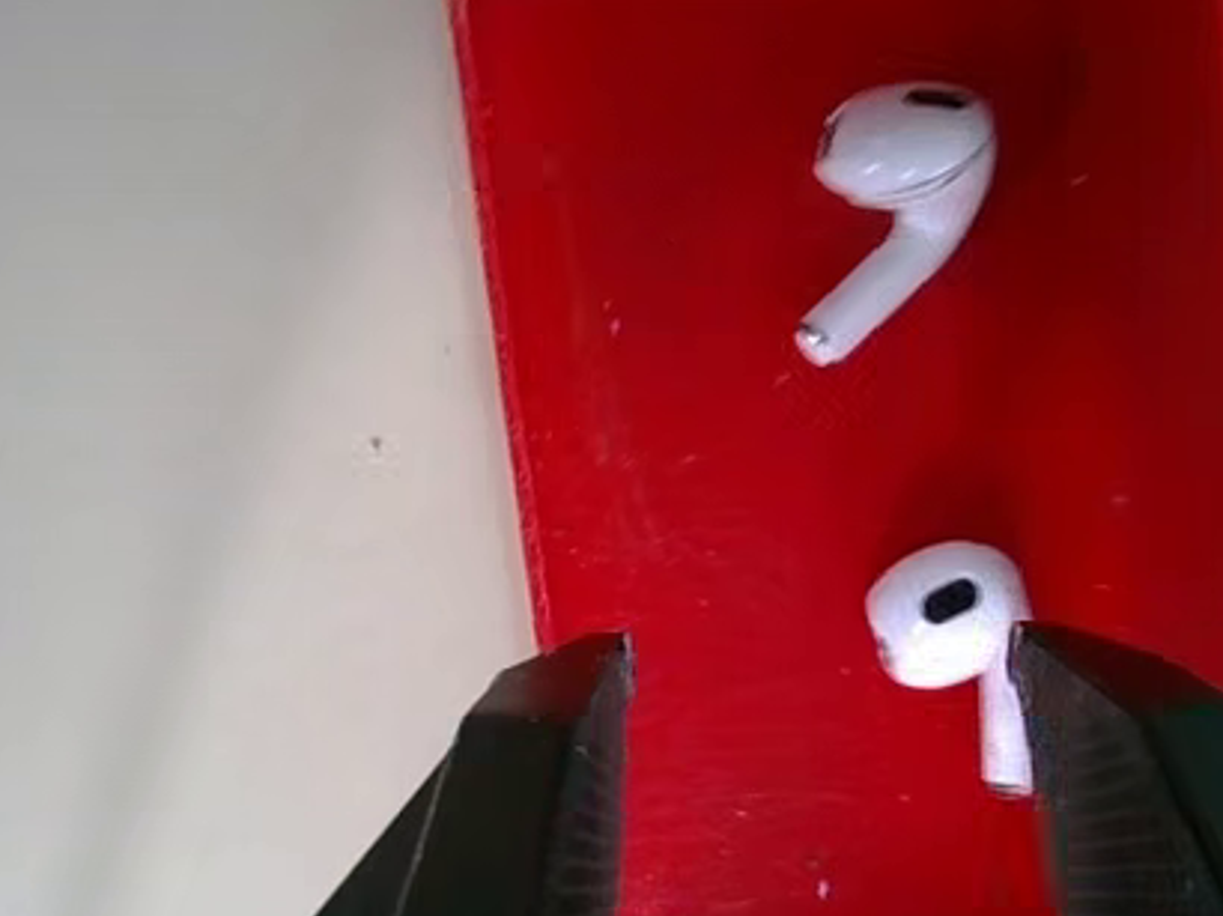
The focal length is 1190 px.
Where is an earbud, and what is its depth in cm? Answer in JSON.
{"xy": [905, 153], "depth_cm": 13.6}
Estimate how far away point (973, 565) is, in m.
0.152
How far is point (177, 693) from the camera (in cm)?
17.1
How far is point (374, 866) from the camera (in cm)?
6.6
